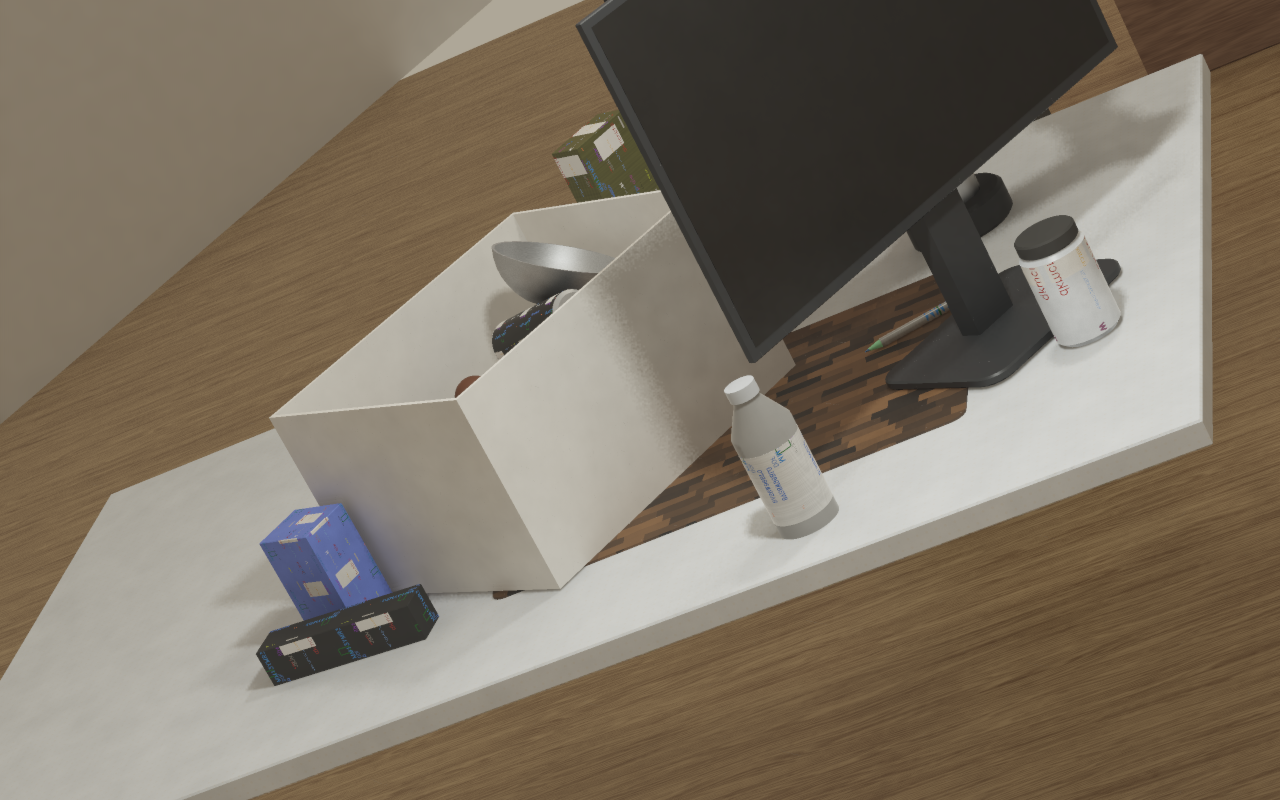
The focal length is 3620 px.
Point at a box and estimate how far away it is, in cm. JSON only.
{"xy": [323, 561], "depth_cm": 363.1}
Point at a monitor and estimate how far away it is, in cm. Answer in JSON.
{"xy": [845, 149], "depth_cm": 343.6}
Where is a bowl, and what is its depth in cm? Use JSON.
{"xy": [545, 267], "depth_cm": 366.8}
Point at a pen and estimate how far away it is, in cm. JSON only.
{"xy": [910, 326], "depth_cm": 367.2}
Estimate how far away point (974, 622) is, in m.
4.60
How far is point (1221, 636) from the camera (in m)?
4.27
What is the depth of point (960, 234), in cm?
354.2
